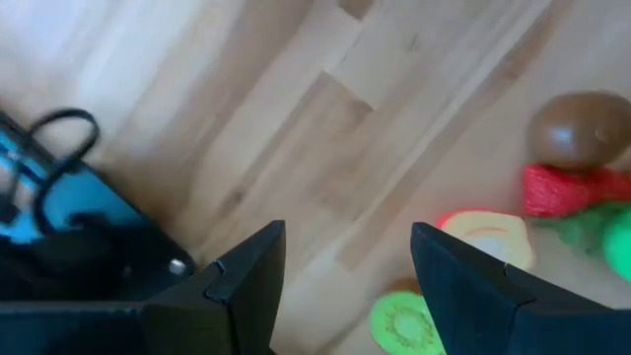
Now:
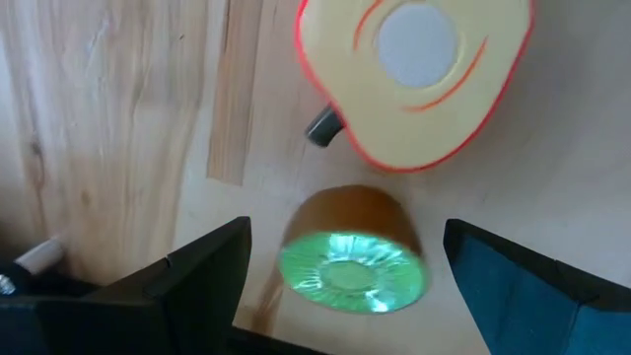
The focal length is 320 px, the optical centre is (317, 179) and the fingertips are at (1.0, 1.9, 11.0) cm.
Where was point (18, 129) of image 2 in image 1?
[240, 179]
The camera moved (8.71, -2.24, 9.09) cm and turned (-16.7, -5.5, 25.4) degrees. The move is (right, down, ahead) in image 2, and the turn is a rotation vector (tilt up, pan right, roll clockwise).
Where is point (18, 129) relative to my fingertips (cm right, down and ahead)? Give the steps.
Match in image 1: (240, 179)
Lens distortion: small
Corrected for the turn = (240, 179) rotated by (16.7, 5.5, -25.4) degrees = (256, 114)
Disparity in x = 256 - 18 = 238 px
Pixels from centre = 256 - 317 = -61 px
Depth = (focal length * move right - pixels from centre * move ahead) / disparity = (320 * 8.71 - (-61) * 9.09) / 238 = (2787.2 - (-554.49)) / 238 = 3341.69 / 238 = 14.0 cm
Right of the camera ~ -13.3 cm
Down from the camera ~ -2.2 cm
Offset = (right, down, depth) - fingertips = (-13.3, -2.2, 14.0) - (1.0, 1.9, 11.0) = (-14.3, -4.1, 3.0) cm
Between the fingers? no
